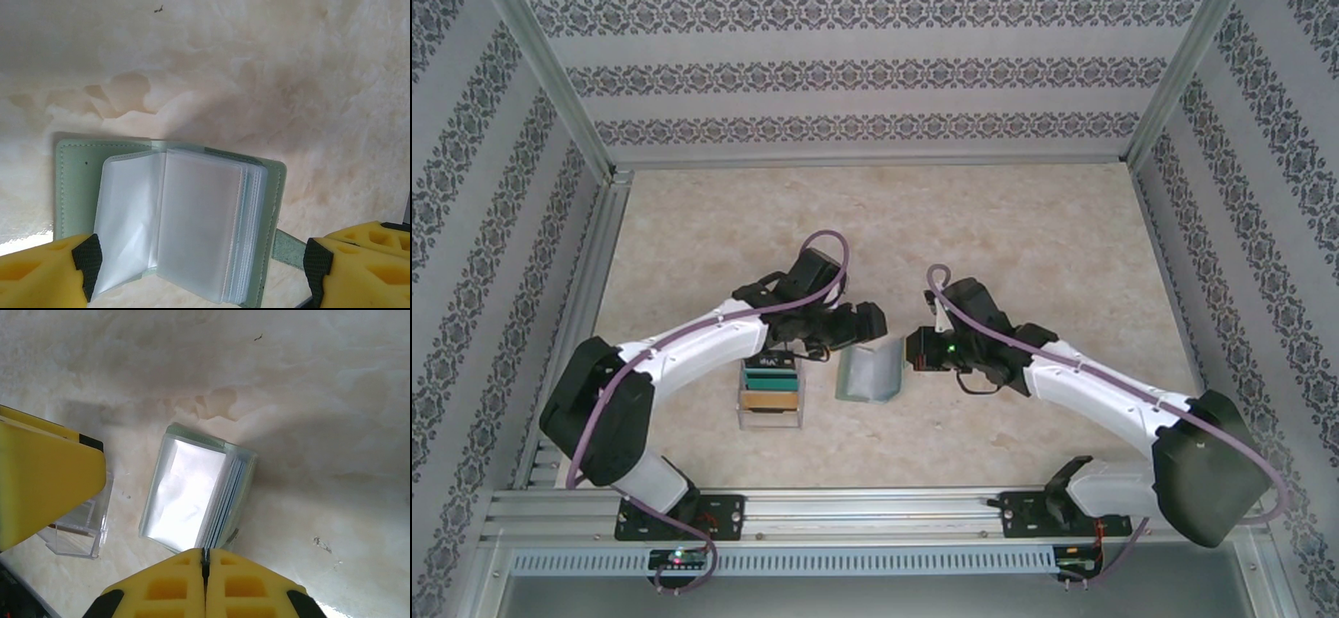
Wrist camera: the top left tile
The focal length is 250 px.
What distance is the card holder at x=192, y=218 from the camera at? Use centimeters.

Around 16.0cm.

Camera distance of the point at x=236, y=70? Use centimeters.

Around 20.2cm.

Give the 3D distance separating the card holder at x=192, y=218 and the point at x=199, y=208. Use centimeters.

Around 0.9cm.

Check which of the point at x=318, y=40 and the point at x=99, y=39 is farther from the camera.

The point at x=318, y=40.

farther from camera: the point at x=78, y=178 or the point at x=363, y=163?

The point at x=363, y=163.

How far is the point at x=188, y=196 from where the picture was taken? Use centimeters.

Around 16.1cm.

